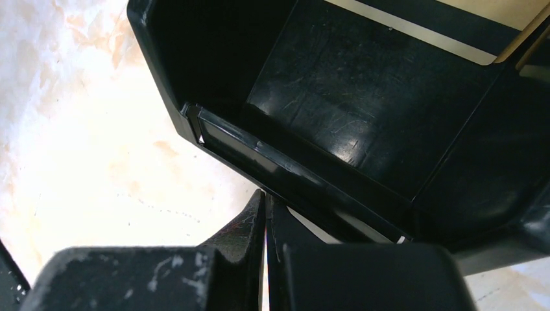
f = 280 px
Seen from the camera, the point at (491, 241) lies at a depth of 6.5cm.
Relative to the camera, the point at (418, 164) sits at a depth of 12.8cm.
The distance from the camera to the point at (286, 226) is 9.3cm.
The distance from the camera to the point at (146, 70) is 18.0cm.
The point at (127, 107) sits 18.7cm from the camera.
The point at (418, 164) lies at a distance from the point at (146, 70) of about 16.8cm.
